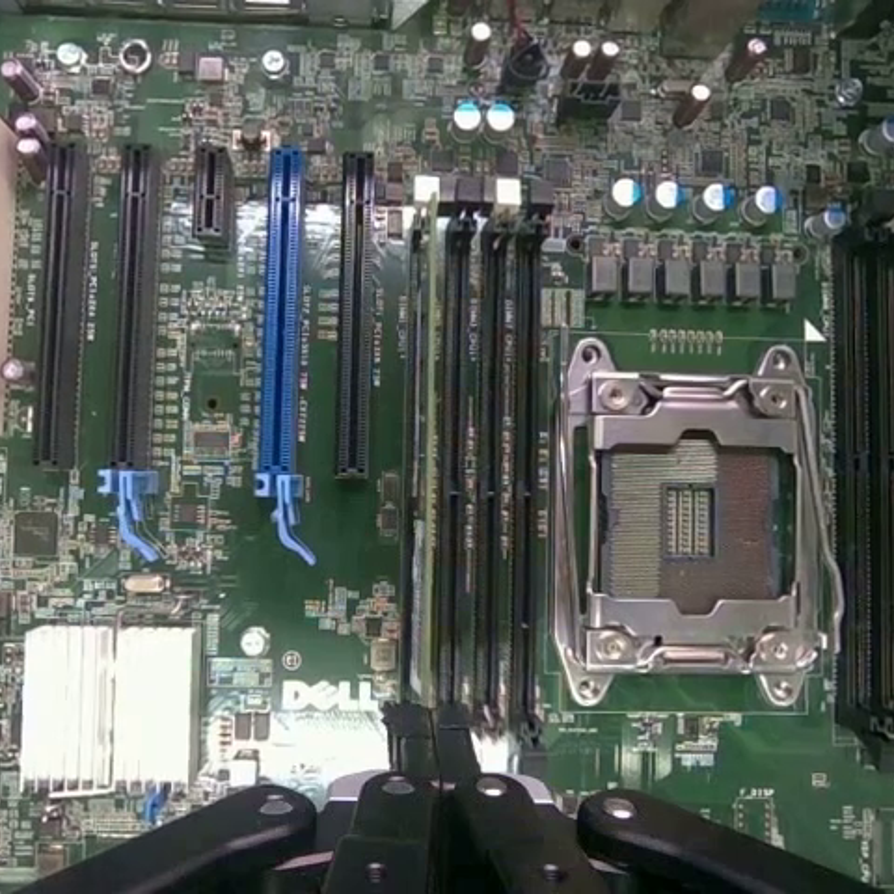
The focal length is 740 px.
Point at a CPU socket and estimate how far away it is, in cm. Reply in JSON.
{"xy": [690, 503], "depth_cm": 20.8}
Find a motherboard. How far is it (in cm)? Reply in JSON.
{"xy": [509, 362], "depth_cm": 21.0}
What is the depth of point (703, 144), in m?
0.217
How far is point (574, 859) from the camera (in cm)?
8.2
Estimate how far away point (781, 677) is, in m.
0.208
